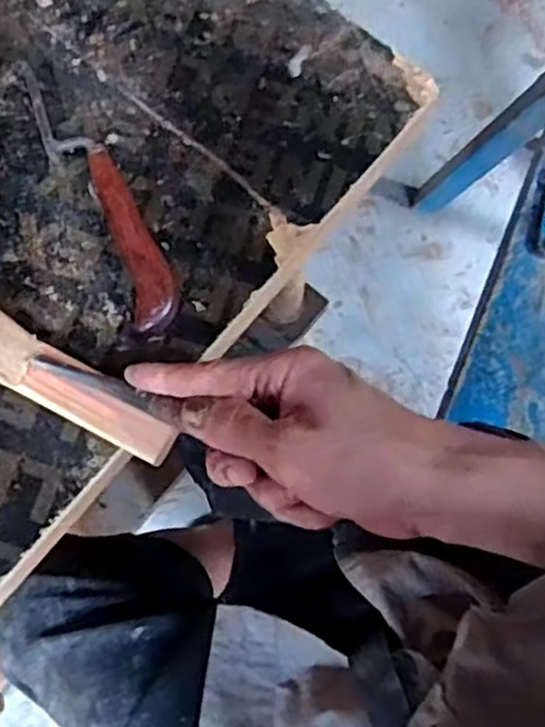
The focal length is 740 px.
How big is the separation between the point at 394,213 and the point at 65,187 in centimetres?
81.9

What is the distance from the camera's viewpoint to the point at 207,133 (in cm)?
46.5

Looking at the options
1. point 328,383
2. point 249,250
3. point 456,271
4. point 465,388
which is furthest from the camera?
point 456,271

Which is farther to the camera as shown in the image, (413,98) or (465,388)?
(465,388)

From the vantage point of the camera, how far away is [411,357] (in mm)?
1158

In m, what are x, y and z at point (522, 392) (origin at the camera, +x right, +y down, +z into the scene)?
(0.221, 0.023, 0.655)

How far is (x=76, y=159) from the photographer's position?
456mm

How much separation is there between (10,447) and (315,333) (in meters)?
0.77

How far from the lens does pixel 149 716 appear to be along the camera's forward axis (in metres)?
0.54

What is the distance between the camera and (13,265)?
444 mm

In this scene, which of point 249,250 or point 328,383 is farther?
point 249,250

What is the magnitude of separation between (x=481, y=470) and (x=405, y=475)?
0.03m

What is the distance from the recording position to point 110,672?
0.57 meters

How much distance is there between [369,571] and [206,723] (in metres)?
0.15

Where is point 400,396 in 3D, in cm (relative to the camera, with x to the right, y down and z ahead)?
(19.7, 4.6, 113.3)

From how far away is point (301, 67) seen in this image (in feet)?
1.56

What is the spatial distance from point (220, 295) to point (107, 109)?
14.5 centimetres

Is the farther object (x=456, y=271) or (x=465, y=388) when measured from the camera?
(x=456, y=271)

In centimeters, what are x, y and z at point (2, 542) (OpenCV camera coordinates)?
(-14.9, 9.7, 41.2)

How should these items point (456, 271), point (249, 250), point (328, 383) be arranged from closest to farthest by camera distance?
point (328, 383)
point (249, 250)
point (456, 271)

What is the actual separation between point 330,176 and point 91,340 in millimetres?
179

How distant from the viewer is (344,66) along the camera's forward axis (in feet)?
1.56

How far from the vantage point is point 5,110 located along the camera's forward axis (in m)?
0.46
